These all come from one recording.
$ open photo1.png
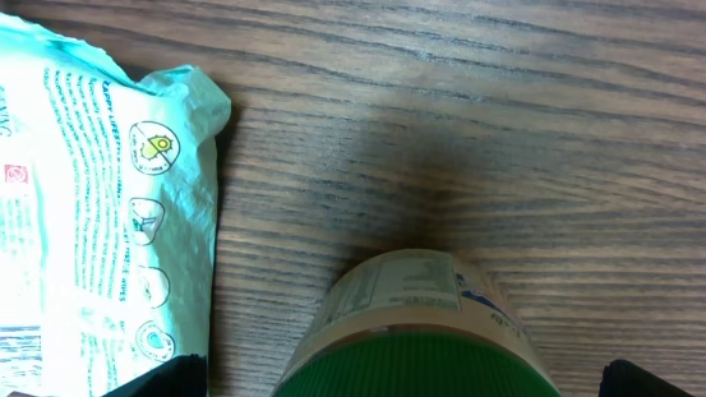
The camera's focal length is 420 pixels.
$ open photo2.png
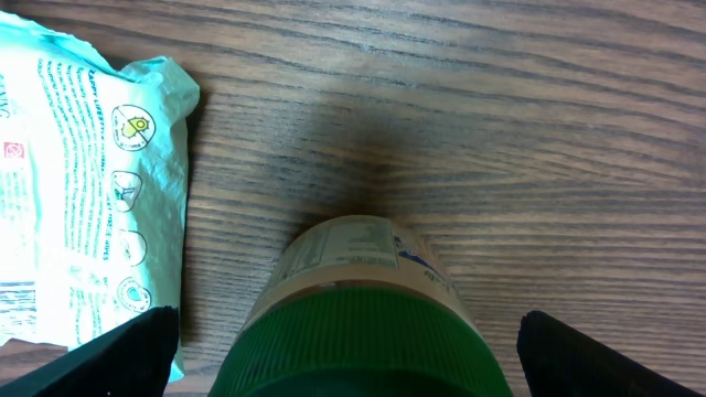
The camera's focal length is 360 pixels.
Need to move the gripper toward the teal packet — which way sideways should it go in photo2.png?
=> left
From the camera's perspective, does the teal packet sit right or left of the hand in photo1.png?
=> left
